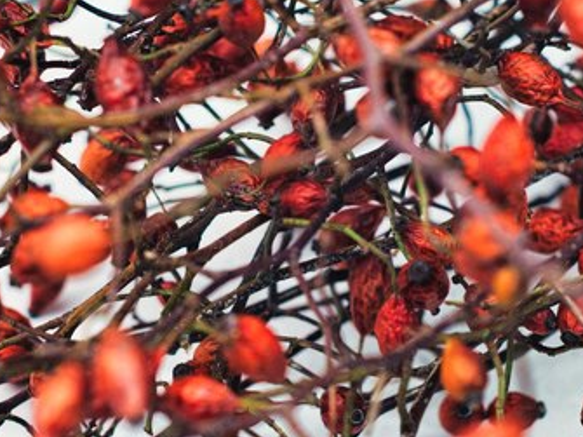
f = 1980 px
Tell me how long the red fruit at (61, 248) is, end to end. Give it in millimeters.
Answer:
19 mm
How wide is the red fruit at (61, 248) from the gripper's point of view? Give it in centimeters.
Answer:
1.1 cm
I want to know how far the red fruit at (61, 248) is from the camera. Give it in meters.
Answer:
0.364 m
